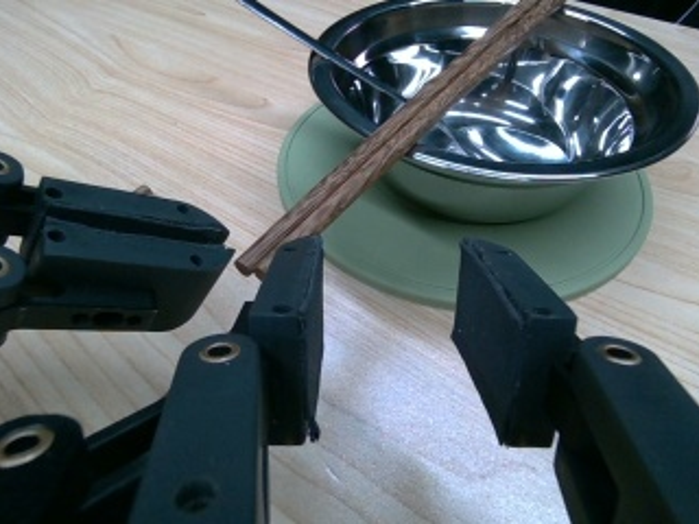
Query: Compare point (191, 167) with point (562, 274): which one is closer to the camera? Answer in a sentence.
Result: That would be point (562, 274).
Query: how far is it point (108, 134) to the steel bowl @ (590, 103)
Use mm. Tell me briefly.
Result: Somewhere around 223 mm.
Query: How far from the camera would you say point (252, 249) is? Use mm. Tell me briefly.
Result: 97 mm, roughly.
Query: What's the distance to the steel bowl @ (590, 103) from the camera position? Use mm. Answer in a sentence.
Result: Its depth is about 195 mm.
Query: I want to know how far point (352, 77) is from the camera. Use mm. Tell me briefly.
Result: Approximately 182 mm.
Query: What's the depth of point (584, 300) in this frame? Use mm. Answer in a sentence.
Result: The depth is 166 mm.
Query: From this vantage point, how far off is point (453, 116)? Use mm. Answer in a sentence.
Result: The depth is 216 mm.
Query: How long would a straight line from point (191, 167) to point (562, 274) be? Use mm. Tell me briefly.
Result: 163 mm or so.
